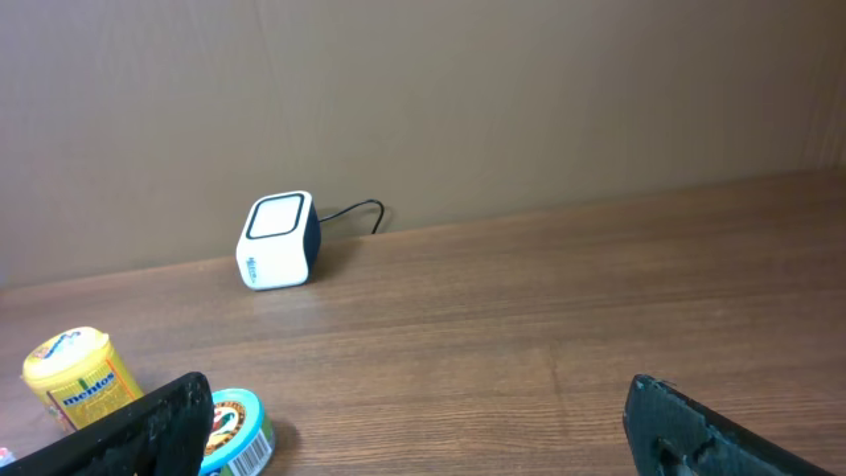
Input: To reach the small printed barcode, which way would the yellow bottle need to slide across the image, right or left? Format: JSON
Output: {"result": "right"}
Input: With respect to the small printed barcode, does the yellow bottle appear down or up in the frame? Format: JSON
Output: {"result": "up"}
